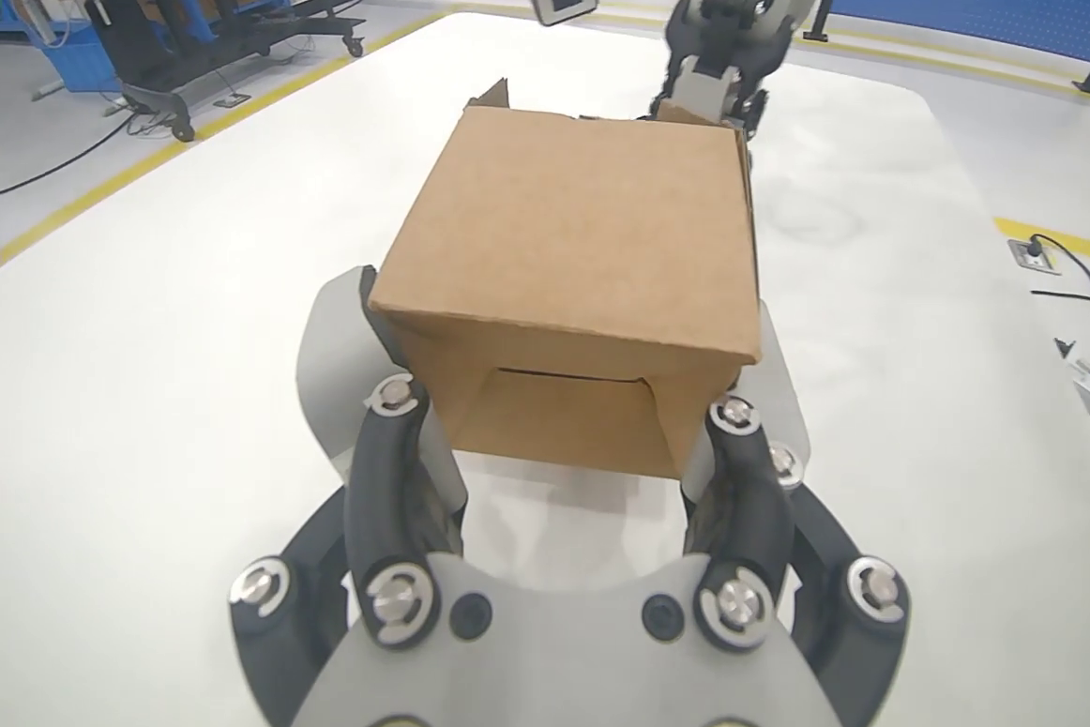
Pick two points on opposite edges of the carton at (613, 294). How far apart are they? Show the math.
Actual size ≈ 8.2 cm
Opposite edges: (378, 272), (759, 308)
Size in the image = √((759 - 378)² + (308 - 272)²) = 383 px
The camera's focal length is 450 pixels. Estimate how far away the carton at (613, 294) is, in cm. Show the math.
Distance from the camera = focal length × actual size / size in the image = 450 × 8.2 / 383 = 9.6 cm
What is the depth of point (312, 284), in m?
0.241
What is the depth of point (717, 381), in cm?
9.6
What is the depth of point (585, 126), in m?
0.134
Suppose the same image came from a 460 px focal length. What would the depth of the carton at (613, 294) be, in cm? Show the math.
Distance from the camera = focal length × actual size / size in the image = 460 × 8.2 / 383 = 9.8 cm
